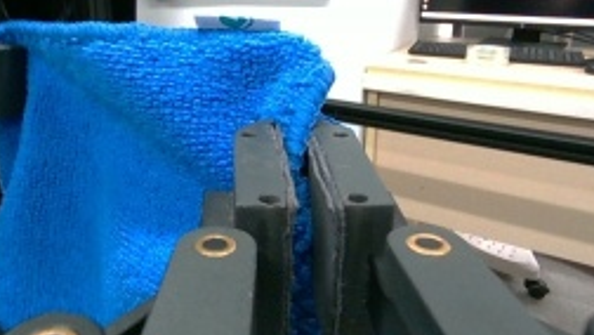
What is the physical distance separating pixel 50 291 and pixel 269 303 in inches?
4.56

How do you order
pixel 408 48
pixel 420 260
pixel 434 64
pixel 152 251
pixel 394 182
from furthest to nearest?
pixel 408 48
pixel 394 182
pixel 434 64
pixel 152 251
pixel 420 260

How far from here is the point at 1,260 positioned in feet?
0.538

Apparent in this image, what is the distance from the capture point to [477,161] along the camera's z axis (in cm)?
132.7

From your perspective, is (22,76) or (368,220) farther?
(22,76)

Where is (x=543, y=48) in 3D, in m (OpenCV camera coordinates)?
(0.677, -0.332, 1.467)

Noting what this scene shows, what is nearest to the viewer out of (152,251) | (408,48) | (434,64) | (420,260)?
(420,260)

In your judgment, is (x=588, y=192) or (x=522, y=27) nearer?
(x=588, y=192)

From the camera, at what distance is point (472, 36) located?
171.4 cm

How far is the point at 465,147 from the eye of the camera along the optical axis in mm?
1331

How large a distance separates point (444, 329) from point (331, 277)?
0.028 metres

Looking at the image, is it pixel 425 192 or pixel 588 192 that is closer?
pixel 588 192

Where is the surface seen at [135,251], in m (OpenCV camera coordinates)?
(-0.047, 0.024, 0.147)

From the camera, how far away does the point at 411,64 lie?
4.412 feet

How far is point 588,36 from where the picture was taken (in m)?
1.520

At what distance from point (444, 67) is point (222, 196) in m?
1.309

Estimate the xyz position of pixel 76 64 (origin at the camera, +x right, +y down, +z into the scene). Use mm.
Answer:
(-67, -31, 147)

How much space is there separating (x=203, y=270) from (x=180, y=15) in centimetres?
161.3

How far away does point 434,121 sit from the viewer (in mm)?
985

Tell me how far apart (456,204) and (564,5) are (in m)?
0.629

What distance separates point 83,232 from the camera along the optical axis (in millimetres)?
161

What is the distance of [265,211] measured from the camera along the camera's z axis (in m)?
0.076

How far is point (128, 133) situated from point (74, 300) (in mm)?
60
